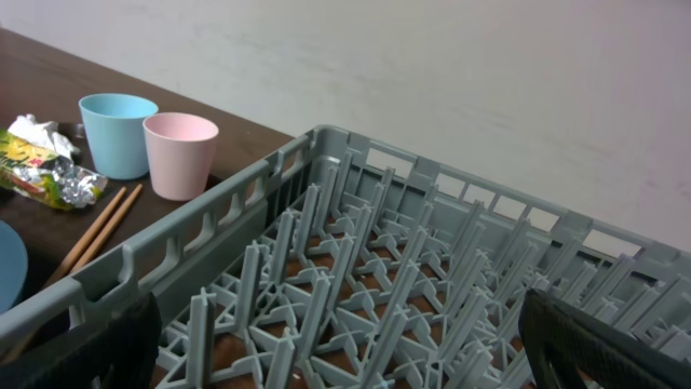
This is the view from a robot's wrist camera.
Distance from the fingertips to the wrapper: 0.350 m.
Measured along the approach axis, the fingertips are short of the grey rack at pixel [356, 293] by 0.182 m.
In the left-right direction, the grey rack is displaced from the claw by 0.012 m to the right.
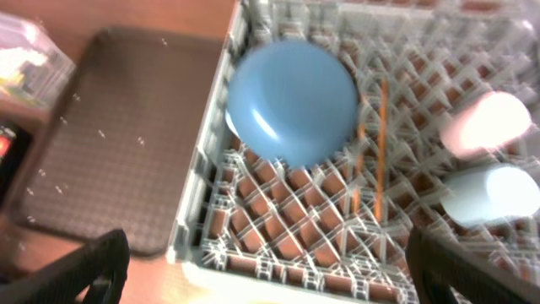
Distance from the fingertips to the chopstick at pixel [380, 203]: 0.354 m.
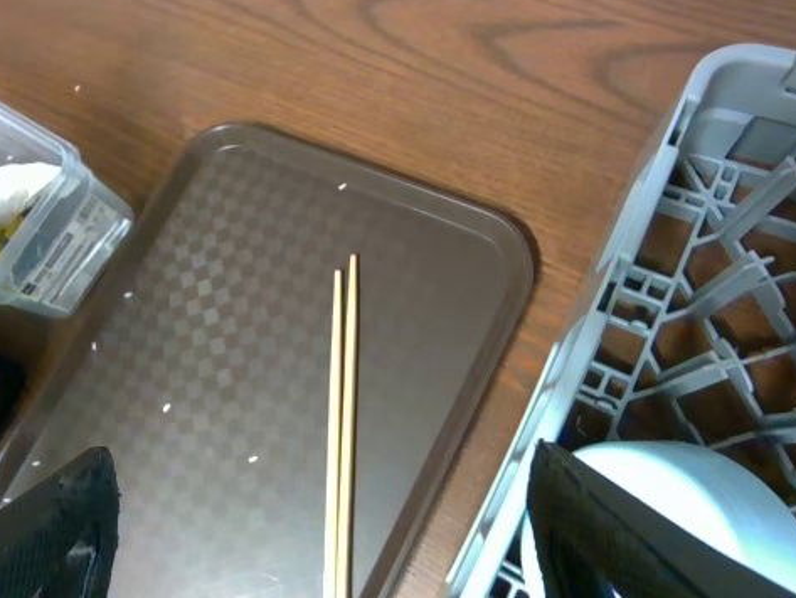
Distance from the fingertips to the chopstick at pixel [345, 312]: 0.299 m.
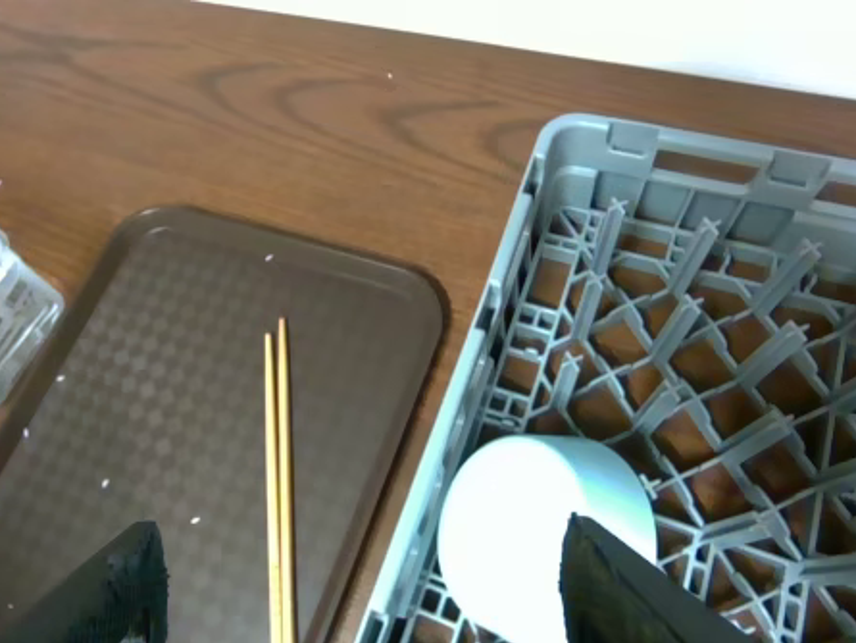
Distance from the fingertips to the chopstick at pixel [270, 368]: 0.386 m.
